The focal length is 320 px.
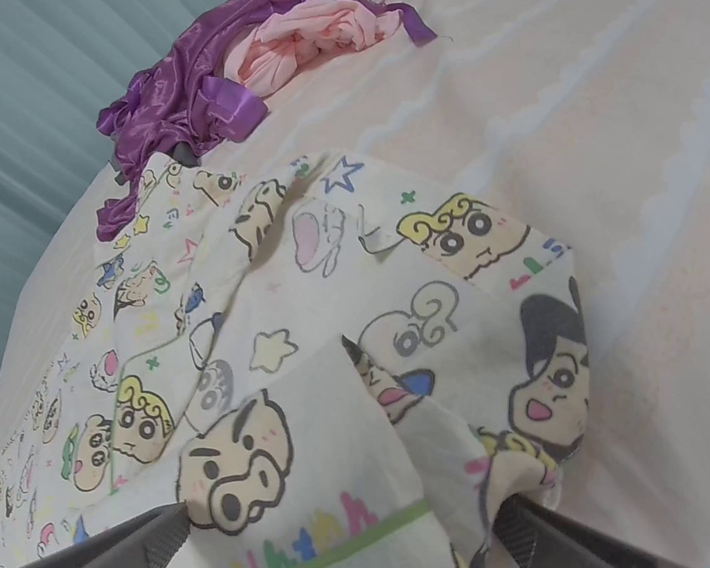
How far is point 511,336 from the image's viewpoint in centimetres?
8.5

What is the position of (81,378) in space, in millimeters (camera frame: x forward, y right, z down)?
(208, -231, 70)

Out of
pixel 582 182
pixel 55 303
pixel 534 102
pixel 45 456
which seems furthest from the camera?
pixel 55 303

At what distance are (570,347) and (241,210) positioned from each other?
0.168m

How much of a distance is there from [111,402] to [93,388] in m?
0.042

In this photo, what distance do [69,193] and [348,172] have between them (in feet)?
5.066

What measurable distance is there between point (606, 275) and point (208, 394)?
0.553 ft

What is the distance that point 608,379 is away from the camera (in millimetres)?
76

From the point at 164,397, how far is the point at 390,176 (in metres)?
0.157

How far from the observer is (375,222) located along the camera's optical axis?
0.143 metres

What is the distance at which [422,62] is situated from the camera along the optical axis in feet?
0.730

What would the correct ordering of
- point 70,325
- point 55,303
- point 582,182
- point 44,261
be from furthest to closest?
point 44,261, point 55,303, point 70,325, point 582,182

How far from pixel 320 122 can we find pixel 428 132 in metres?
0.098

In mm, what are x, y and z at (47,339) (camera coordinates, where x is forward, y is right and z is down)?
(350, -454, 60)

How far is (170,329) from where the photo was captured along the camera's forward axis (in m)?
0.182

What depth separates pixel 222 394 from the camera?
0.441 ft

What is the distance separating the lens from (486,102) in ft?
0.544

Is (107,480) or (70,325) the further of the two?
(70,325)

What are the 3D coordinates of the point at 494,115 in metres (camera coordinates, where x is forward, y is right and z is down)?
(0.157, 0.072, -0.089)

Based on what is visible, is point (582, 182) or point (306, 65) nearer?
point (582, 182)

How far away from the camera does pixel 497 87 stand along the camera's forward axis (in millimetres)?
170

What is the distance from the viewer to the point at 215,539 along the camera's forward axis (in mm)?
69

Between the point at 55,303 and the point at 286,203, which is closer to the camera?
the point at 286,203
